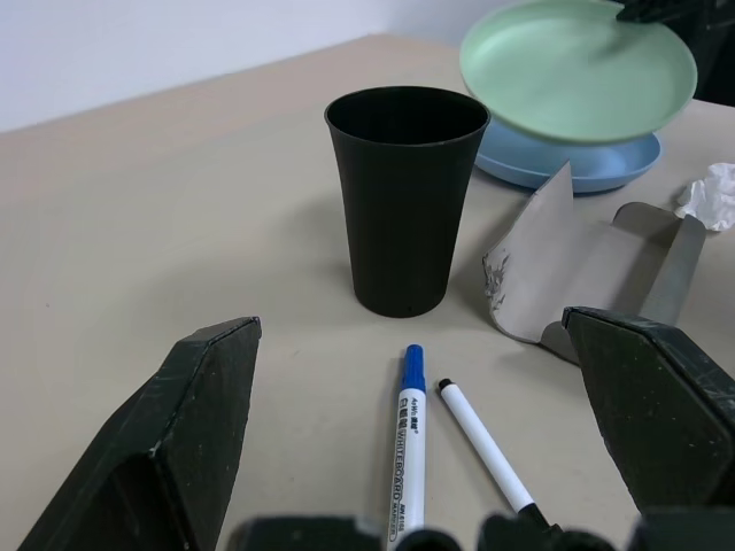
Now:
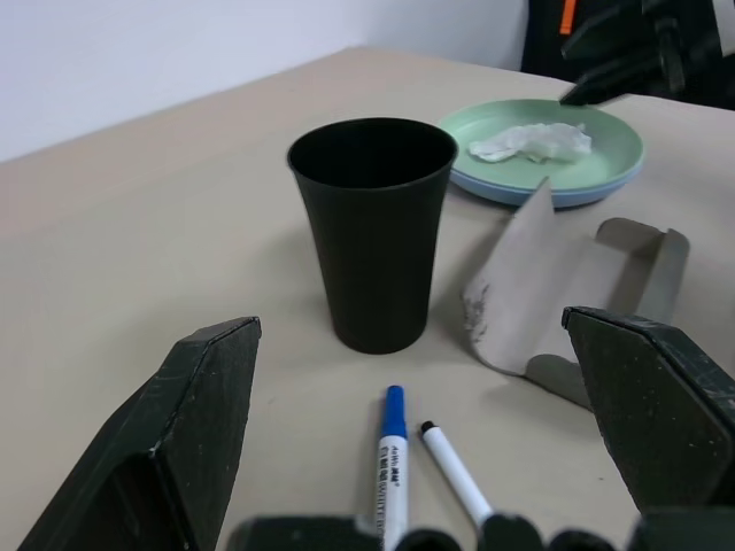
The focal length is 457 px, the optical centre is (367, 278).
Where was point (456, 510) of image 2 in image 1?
[472, 460]
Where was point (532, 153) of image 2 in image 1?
[553, 140]
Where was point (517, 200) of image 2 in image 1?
[538, 183]
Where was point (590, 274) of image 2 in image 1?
[607, 255]
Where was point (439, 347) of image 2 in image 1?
[457, 313]
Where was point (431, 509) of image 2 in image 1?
[447, 458]
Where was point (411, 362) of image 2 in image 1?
[430, 325]
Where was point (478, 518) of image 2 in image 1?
[493, 470]
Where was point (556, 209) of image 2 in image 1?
[575, 194]
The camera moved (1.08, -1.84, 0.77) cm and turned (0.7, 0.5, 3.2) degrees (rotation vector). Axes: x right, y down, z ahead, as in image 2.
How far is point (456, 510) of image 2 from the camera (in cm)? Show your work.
In image 1: (472, 460)
Lens distortion: small
Without the rotation = (472, 460) rotated by (-0.7, -0.5, -3.2) degrees = (478, 460)
Disparity in y = 460 − 510 = -50 px
Pixels from centre = 460 − 278 = 182 px
Depth = (focal length × move down − pixels from centre × move ahead) / disparity = (457 × (-1.84) − 182 × 0.77) / (-50) = (-840.88 − 140.14) / (-50) = -981.02 / (-50) = 19.6 cm
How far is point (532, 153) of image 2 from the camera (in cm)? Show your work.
In image 1: (553, 140)
Lens distortion: small
Without the rotation = (553, 140) rotated by (-0.7, -0.5, -3.2) degrees = (540, 137)
Disparity in y = 137 − 153 = -16 px
Pixels from centre = 137 − 278 = -141 px
Depth = (focal length × move down − pixels from centre × move ahead) / disparity = (457 × (-1.84) − (-141) × 0.77) / (-16) = (-840.88 − (-108.57)) / (-16) = -732.31 / (-16) = 45.8 cm
